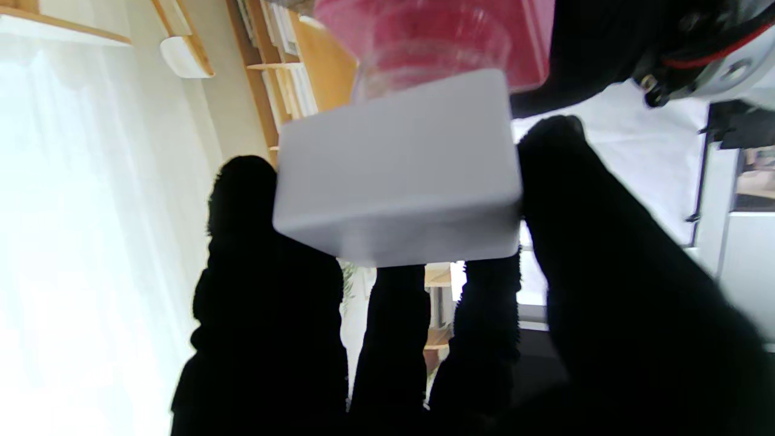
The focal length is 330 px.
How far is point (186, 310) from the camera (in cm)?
32.5
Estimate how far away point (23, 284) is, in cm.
24.4
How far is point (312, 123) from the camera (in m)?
0.086
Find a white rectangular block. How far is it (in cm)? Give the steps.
Position in the image: (399, 180)
Edges: (278, 181), (517, 161)
Apparent size = sqrt((517 - 278)^2 + (181 - 161)^2) = 240 px
True size: about 5.8 cm
Distance = focal length * true size / apparent size = 330 * 5.8 / 240 = 8.0 cm
